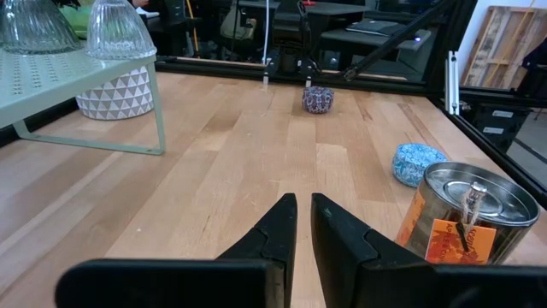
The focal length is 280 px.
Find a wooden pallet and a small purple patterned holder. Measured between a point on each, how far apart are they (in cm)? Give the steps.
Wooden pallet: pixel (494, 45), depth ≈ 324.8 cm
Small purple patterned holder: pixel (318, 97), depth ≈ 52.9 cm
Difference in the image plane ≈ 278.6 cm
Depth difference = 324.8 - 52.9 = 271.9 cm
Total distance = sqrt(difference in the image plane^2 + depth difference^2) = sqrt(278.6^2 + 271.9^2) = 389.3 cm
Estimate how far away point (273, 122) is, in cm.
51.3
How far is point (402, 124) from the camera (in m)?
0.546
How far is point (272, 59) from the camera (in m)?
0.736
